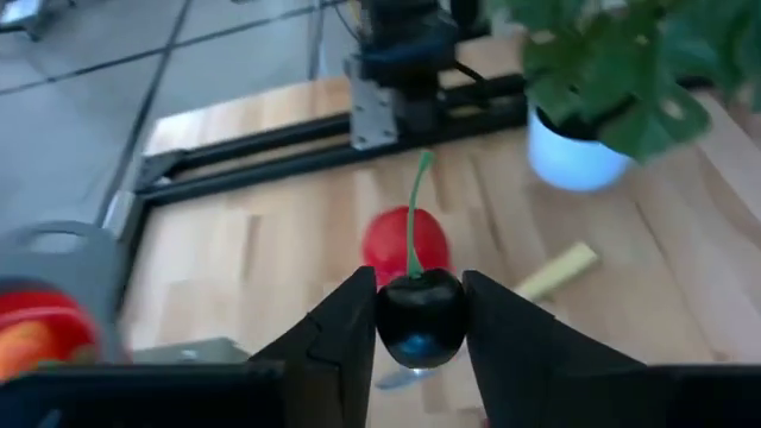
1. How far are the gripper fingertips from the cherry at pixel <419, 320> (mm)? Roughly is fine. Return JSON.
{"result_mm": 18}
